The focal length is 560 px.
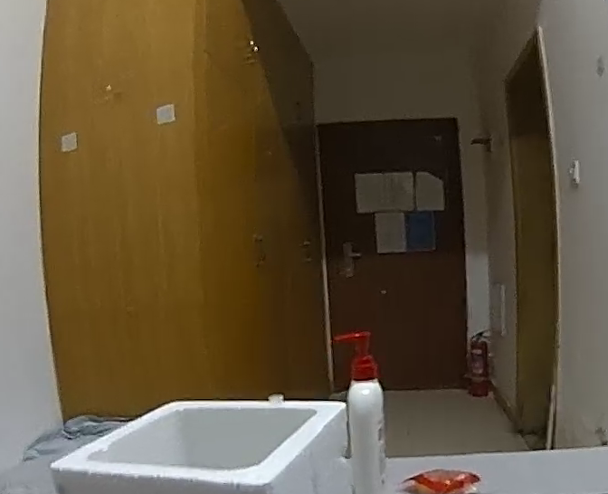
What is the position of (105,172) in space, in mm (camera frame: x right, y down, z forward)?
(-642, -271, 1738)

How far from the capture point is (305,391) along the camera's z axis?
10.349 feet

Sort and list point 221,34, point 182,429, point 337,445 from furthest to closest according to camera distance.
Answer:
point 221,34 → point 182,429 → point 337,445

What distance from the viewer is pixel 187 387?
1.68 meters

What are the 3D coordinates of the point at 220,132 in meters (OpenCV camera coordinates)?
(-0.292, -0.413, 1.924)

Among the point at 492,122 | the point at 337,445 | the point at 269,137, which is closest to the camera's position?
the point at 337,445

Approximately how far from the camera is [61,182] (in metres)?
1.77

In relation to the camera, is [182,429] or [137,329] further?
[137,329]

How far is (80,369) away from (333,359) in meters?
2.65

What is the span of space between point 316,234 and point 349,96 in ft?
3.78

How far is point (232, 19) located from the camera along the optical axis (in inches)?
83.79

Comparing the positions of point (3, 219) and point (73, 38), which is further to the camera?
point (73, 38)

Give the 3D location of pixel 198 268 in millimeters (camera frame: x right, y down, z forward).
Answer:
(-319, 57, 1676)

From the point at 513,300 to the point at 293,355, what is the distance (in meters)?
1.28

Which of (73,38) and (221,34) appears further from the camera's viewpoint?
(221,34)

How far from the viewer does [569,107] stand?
1917 millimetres

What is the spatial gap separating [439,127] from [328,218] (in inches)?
42.86

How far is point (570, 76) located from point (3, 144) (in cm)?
196.3

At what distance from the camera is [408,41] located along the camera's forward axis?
384.5 cm

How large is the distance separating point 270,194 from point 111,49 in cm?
113.4

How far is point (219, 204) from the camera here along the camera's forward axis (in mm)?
1902

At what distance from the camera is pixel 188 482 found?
11.73 inches

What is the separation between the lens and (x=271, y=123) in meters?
2.75
